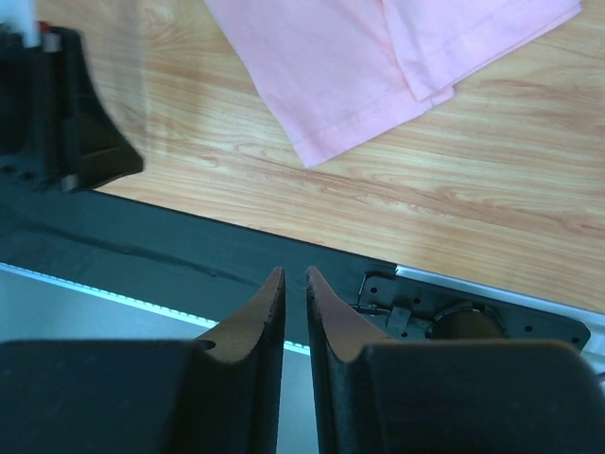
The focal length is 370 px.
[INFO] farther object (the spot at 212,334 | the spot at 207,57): the spot at 207,57
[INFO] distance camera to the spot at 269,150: 31.8 centimetres
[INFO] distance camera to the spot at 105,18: 30.0 centimetres
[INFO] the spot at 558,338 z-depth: 32.7 centimetres
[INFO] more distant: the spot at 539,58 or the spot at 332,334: the spot at 539,58
